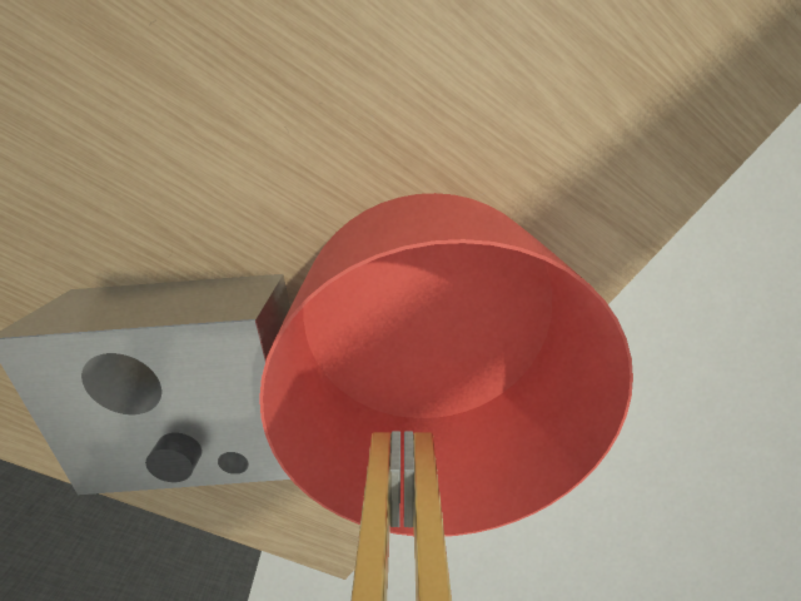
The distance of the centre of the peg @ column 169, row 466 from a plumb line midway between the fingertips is 5.7 in.
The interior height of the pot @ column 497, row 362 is 3.5 in.
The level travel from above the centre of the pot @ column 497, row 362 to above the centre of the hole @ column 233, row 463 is 5.1 in.
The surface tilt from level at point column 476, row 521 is 90 degrees.
